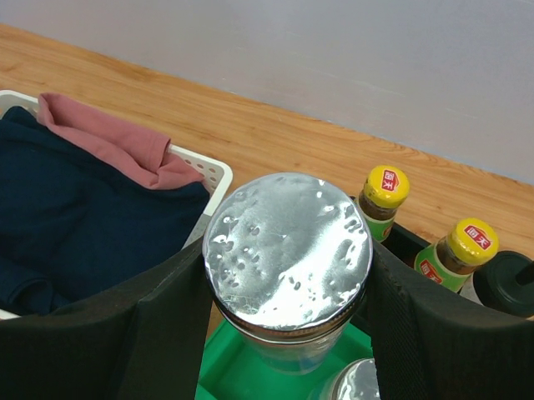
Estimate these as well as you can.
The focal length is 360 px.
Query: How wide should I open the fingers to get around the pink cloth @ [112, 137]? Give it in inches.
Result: Roughly 2.1 in.
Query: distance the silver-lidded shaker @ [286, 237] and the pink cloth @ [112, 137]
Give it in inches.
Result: Roughly 13.7 in.
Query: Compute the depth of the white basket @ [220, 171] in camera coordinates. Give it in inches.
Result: Its depth is about 15.3 in.
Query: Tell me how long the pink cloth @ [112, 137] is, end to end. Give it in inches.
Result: Around 7.5 in long.
